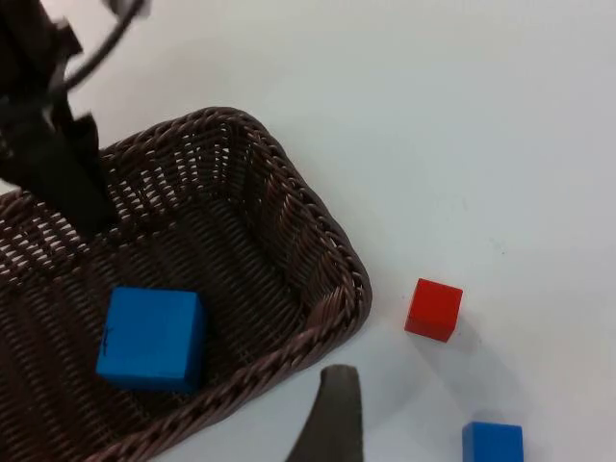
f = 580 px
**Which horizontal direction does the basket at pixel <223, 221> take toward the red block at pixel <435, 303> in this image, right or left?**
right

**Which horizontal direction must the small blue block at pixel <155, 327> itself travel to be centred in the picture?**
right

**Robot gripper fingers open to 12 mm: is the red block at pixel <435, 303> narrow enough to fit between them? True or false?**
false

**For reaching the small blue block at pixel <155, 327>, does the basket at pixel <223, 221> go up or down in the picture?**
down

